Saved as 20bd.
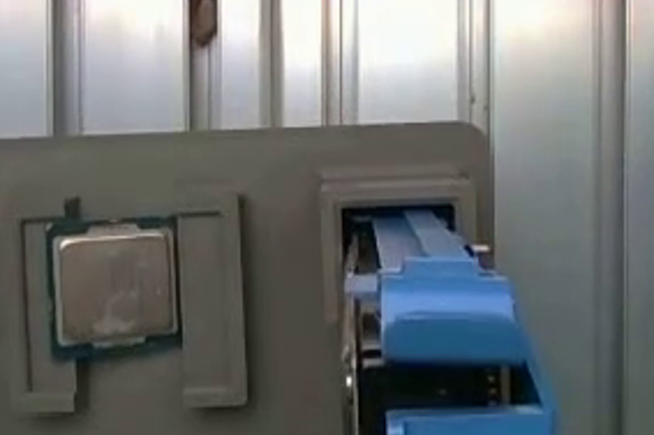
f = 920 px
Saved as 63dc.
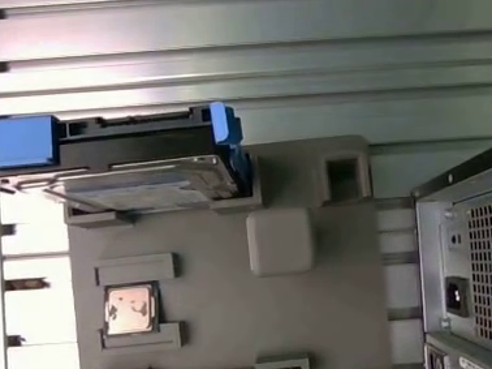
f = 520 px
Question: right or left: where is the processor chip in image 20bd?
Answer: left

